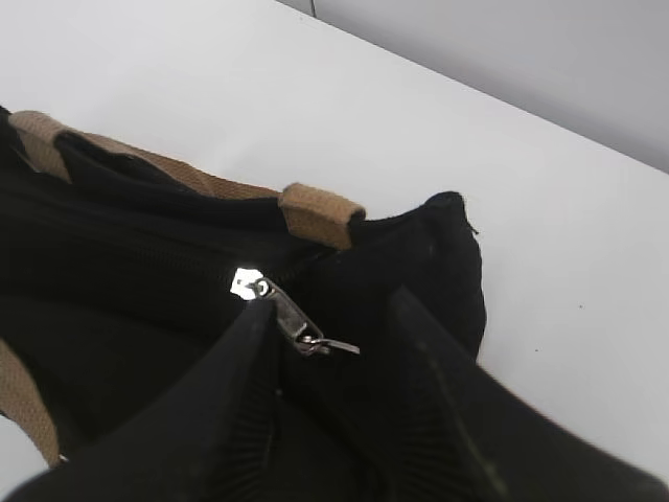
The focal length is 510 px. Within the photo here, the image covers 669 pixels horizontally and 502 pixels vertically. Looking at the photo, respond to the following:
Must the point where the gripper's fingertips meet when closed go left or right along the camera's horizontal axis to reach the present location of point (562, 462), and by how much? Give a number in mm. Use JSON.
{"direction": "right", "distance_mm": 28}

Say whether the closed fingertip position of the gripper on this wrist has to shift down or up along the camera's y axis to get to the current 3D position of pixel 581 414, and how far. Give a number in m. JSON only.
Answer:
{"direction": "down", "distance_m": 0.078}

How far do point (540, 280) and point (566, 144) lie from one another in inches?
4.19

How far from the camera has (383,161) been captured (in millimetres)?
382

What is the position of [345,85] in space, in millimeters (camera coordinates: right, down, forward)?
(7, -120, 419)

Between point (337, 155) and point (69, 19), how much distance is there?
31.2cm

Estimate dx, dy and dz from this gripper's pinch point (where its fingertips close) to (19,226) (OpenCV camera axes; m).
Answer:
(-0.110, -0.027, 0.060)

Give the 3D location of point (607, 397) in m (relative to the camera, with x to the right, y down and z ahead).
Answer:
(0.155, 0.095, 0.296)

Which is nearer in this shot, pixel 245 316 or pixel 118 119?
pixel 245 316

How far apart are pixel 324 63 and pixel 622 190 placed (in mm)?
247

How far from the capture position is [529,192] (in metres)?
0.355

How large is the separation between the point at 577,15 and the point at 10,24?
1.655 feet

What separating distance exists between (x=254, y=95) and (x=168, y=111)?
0.072 metres

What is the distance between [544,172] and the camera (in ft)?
1.185

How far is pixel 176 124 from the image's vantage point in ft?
1.379

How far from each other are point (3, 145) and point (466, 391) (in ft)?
0.667

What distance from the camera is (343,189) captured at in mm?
375

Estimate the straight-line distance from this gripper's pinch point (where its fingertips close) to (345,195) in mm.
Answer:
257

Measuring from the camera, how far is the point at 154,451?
0.064m

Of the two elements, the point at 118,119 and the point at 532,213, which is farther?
the point at 118,119

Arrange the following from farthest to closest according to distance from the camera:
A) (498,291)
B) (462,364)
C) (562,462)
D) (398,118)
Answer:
(398,118), (498,291), (462,364), (562,462)

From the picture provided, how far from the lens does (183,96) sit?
1.424 feet

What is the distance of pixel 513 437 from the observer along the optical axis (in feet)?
0.221

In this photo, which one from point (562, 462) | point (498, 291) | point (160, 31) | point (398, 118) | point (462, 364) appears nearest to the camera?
point (562, 462)

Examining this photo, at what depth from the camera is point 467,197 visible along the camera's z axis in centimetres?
35.9

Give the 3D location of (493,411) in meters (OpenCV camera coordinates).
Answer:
(0.023, 0.026, 0.074)
